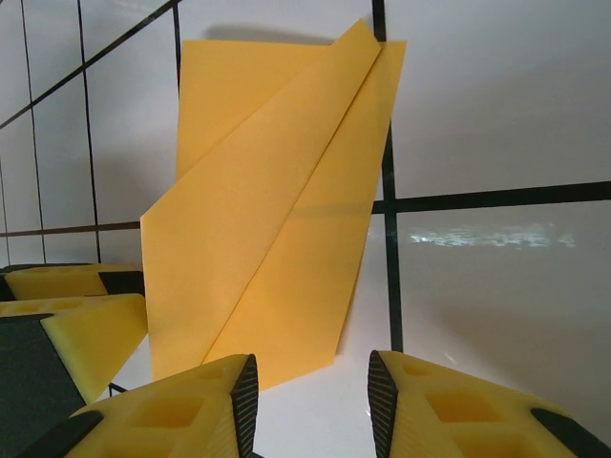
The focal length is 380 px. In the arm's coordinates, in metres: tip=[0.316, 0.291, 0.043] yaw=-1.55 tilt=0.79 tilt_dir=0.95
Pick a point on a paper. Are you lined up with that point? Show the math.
Paper: pixel (253, 242)
Where the gripper would land if it went straight down: (376, 340)
Error right in the picture ≈ -0.044 m
Error up in the picture ≈ 0.031 m
Picture right, in the arm's axes = (cos(yaw), sin(yaw)) = (cos(-1.55), sin(-1.55)) = (0.021, -1.000)
Picture up, in the arm's axes = (-sin(yaw), cos(yaw)) = (1.000, 0.021)
Move = error right * picture right + error up * picture up = -0.044 * (0.021, -1.000) + 0.031 * (1.000, 0.021) = (0.030, 0.045) m
Goal = tip + move = (0.316, 0.291) + (0.030, 0.045) = (0.346, 0.336) m
Distance to move = sqrt(0.030^2 + 0.045^2) = 0.054 m
Lined up (within 0.02 m)? 0.054 >= 0.02, so no
